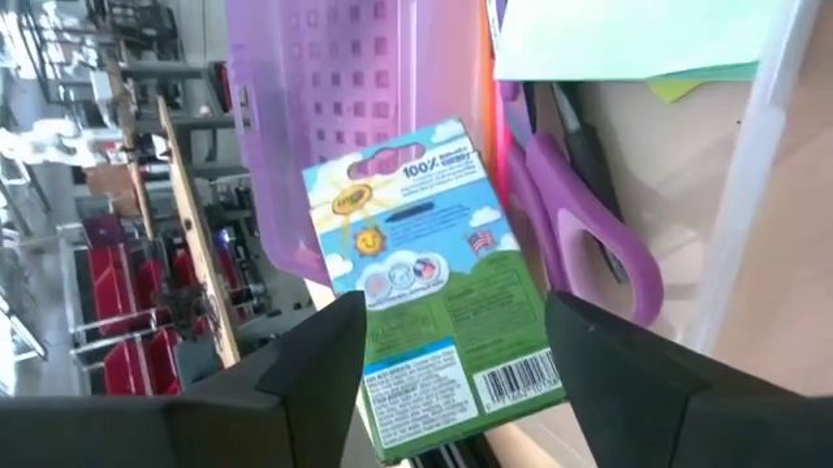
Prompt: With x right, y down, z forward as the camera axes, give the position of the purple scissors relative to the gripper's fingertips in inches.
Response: (1.8, -0.9, 1.3)

